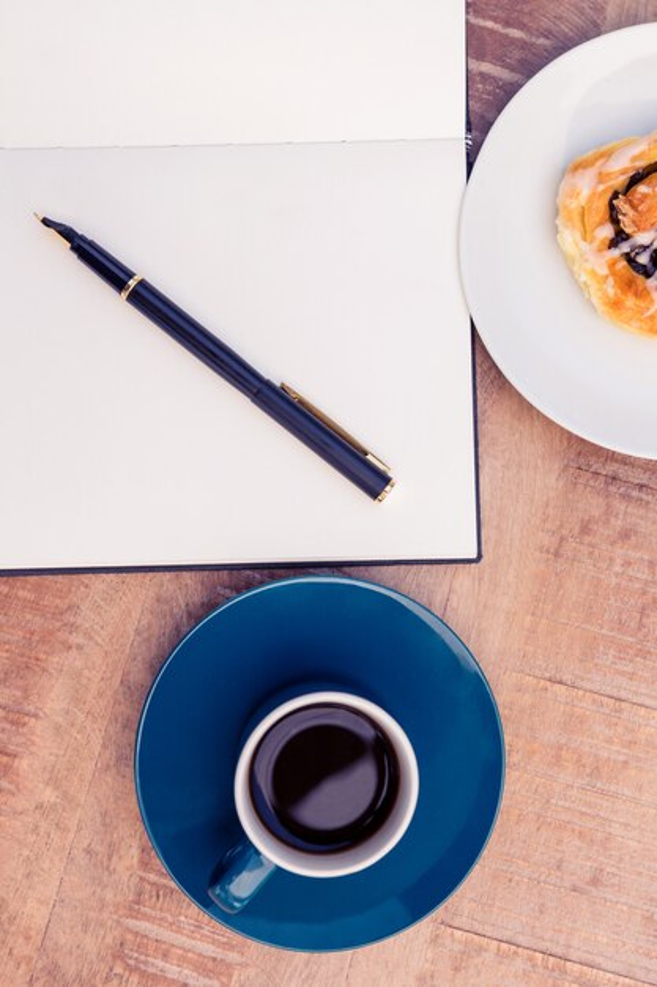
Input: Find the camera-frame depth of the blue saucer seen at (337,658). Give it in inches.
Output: 16.6 in
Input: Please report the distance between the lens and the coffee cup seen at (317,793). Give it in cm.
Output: 41.6 cm
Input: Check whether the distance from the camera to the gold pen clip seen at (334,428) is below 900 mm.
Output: yes
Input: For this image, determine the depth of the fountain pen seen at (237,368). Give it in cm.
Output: 42.2 cm
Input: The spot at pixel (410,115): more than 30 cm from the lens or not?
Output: yes
